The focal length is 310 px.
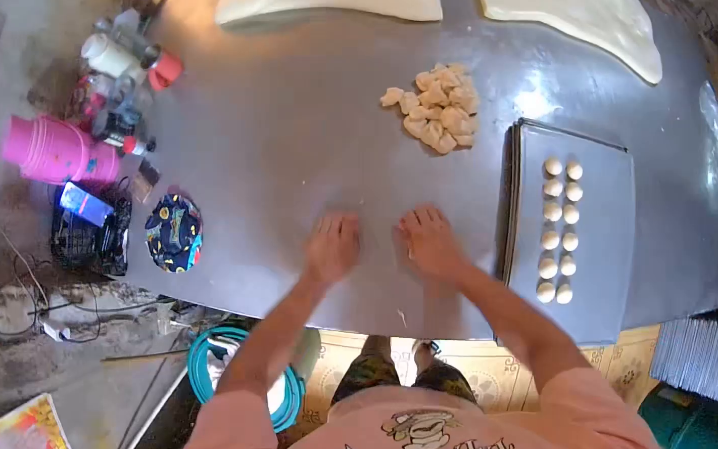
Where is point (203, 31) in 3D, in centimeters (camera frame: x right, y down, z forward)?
(-43.3, -52.6, 65.1)

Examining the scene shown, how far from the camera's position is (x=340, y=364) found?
1.57m

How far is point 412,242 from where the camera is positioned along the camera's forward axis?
57.0cm

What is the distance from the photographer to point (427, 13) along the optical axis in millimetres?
603

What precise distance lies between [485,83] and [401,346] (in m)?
1.25

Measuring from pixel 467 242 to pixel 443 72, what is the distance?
14.01 inches

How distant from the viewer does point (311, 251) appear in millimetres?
589

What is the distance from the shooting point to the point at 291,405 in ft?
3.03

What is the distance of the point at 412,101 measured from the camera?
604mm

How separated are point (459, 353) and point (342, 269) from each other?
110.1 centimetres

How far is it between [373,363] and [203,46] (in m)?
0.98

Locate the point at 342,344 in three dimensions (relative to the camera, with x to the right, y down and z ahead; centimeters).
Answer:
(-9.6, 66.8, 163.4)

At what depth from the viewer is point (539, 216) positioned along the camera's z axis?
1.789 ft

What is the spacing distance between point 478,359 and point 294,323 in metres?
1.25

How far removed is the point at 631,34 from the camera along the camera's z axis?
0.53 m

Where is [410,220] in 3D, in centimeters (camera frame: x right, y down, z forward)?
(9.5, -0.7, 56.9)

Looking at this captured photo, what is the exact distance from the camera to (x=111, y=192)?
0.64 meters

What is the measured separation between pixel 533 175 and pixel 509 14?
0.46m
